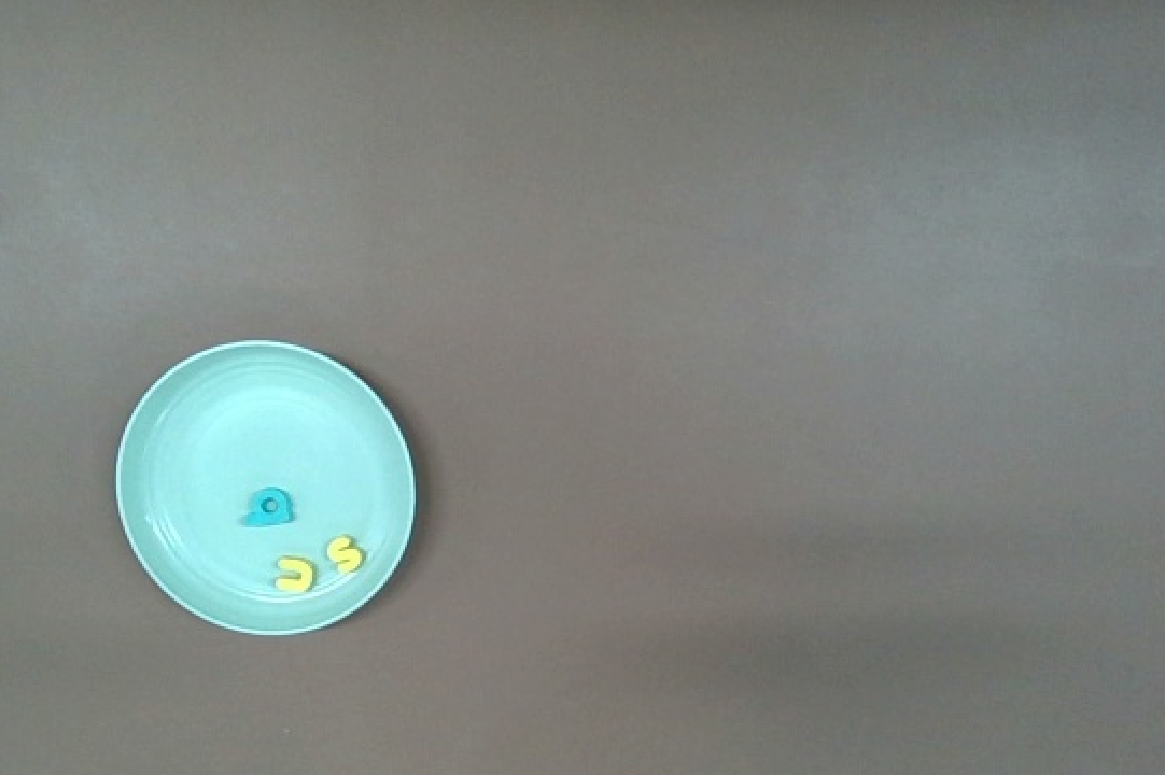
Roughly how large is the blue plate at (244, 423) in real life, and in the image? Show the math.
Real span: about 19.8 cm
Edge pixels: (117, 487), (414, 487)
Apparent span = 414 - 117 = 297 px
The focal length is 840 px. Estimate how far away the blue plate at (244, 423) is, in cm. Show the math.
Depth = focal length * real span / apparent span = 840 * 19.8 / 297 = 56.0 cm
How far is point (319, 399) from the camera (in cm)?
55.6
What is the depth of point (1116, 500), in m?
0.579
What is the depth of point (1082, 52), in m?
0.526
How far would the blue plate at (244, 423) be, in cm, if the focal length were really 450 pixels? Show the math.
Depth = focal length * real span / apparent span = 450 * 19.8 / 297 = 30.0 cm
